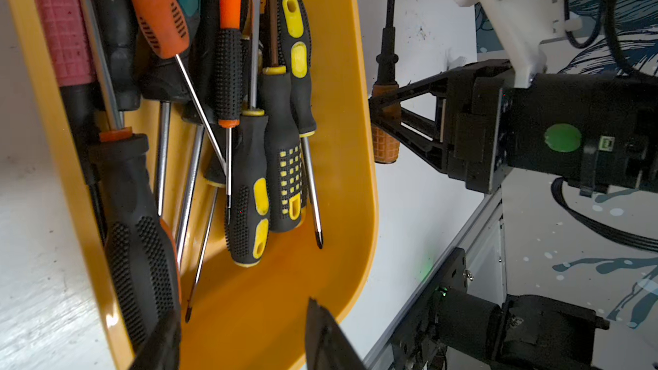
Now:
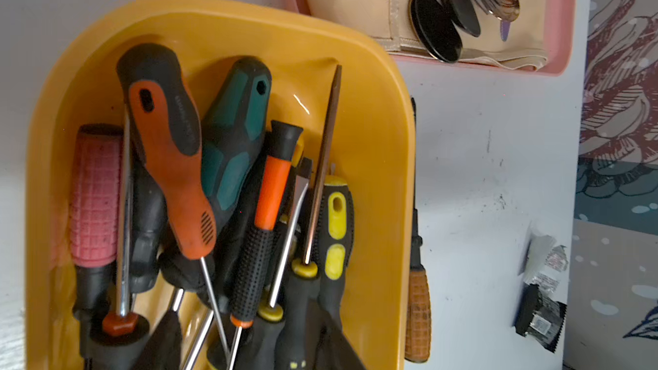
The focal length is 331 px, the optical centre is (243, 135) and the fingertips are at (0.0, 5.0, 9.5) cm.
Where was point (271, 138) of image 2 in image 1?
out of view
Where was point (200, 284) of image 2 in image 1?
[183, 91]
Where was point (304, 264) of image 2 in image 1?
[273, 65]
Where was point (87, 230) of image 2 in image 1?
[56, 44]
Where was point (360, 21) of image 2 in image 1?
out of view
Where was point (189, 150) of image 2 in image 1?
out of view
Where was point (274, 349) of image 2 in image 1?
[263, 143]
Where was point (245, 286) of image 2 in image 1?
[226, 90]
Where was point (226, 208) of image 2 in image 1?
[191, 15]
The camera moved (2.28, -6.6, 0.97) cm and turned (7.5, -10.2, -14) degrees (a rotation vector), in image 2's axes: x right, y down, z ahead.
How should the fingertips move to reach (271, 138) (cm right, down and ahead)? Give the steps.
In image 1: out of view, so can't triangulate
Depth ≈ 15.8 cm
Right of the camera = (x - centre x) × depth / focal length = (271 - 243) × 15.8 / 331 = 1.3 cm
Down from the camera = (y - centre y) × depth / focal length = (138 - 135) × 15.8 / 331 = 0.1 cm
Offset = (right, down, depth) - fingertips = (1.3, 0.1, 15.8) - (0.0, 5.0, 9.5) = (1.3, -4.9, 6.3) cm
Is that point where the fingertips would close? no
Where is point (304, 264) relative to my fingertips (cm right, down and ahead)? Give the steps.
In image 1: (273, 65)
Lens distortion: small, but non-square pixels can throw off triangulation
Depth ≈ 16.9 cm
Right of the camera ≈ 3.1 cm
Down from the camera ≈ 6.2 cm
Offset = (right, down, depth) - fingertips = (3.1, 6.2, 16.9) - (0.0, 5.0, 9.5) = (3.1, 1.2, 7.4) cm
Is that point where the fingertips would close? no
